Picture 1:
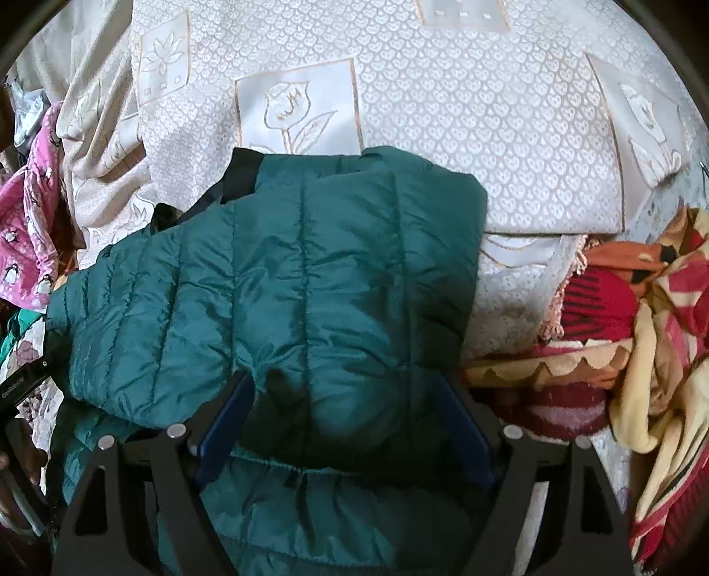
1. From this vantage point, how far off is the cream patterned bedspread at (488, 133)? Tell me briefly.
6.2 inches, roughly.
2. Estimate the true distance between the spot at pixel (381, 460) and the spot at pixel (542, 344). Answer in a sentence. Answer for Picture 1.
My estimate is 5.0 inches.
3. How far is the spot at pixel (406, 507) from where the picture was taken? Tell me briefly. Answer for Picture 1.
Somewhere near 3.7 inches.
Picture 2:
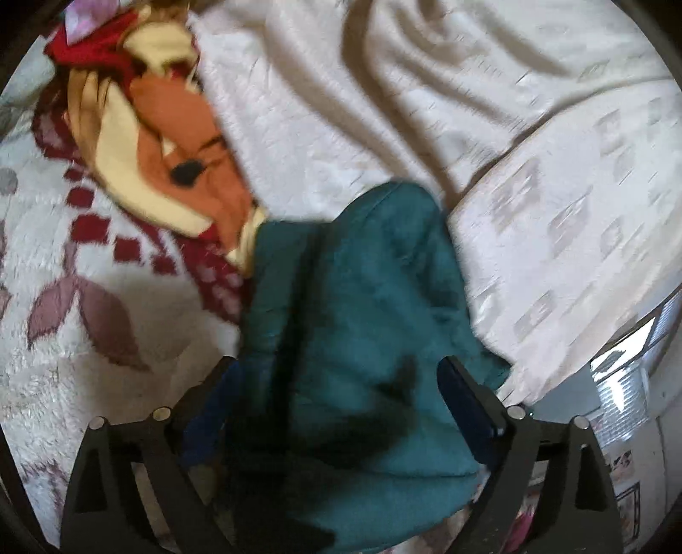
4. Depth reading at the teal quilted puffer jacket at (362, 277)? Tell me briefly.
5.6 inches, roughly.
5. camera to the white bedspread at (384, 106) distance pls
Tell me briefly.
Close to 10.6 inches.
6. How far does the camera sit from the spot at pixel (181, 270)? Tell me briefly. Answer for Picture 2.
Maybe 6.1 inches.
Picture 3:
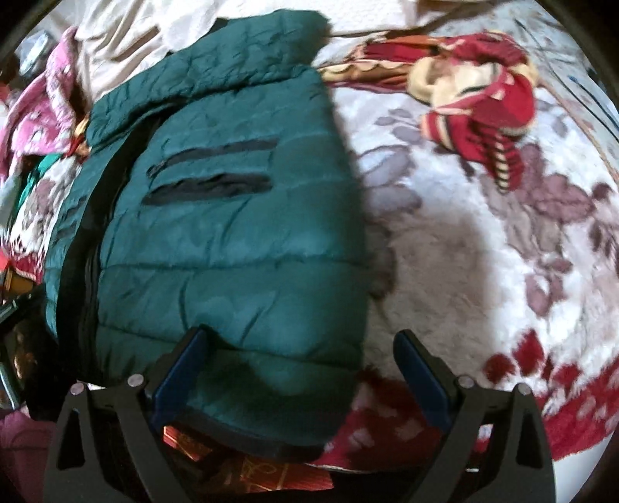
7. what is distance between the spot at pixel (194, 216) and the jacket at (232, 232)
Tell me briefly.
Straight line: 1.3 inches.
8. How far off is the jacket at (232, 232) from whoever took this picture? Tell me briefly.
4.7 inches.
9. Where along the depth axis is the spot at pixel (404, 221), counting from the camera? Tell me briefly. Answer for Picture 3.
Maybe 5.4 inches.
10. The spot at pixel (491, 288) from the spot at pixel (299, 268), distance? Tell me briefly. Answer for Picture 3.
4.8 inches or so.
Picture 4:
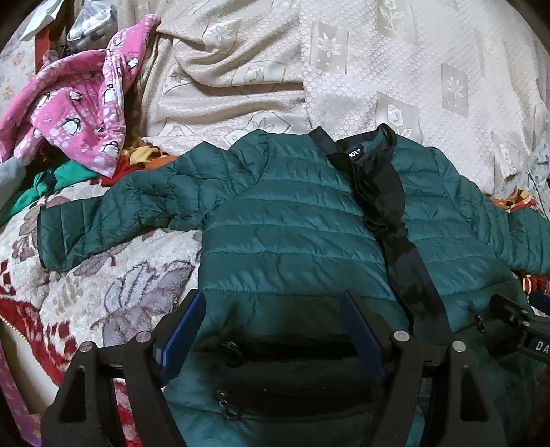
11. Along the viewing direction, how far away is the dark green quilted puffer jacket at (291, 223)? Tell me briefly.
10.0 inches from the camera.
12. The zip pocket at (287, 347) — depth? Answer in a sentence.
It's about 5.7 inches away.
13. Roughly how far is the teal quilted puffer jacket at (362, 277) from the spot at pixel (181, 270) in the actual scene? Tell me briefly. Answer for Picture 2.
Straight line: 4.8 inches.
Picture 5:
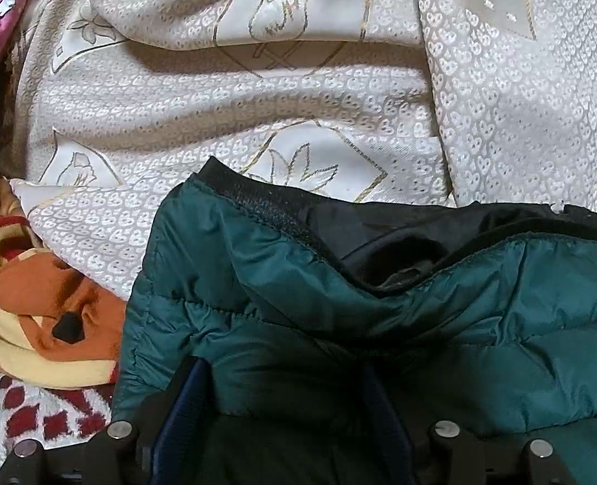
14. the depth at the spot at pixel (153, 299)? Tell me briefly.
Roughly 4.3 inches from the viewpoint.
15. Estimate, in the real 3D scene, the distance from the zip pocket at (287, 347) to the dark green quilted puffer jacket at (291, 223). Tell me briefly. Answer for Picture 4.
Close to 5.6 inches.
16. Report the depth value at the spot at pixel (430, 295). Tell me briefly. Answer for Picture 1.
Looks like 5.3 inches.
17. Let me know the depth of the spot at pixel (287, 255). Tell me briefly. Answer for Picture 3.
Looks like 4.3 inches.
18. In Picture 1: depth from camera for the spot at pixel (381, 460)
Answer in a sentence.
The camera is 4.4 inches from the spot at pixel (381, 460).
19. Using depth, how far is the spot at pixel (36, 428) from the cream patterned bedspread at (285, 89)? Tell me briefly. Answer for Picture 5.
Best guess: 11.4 inches.
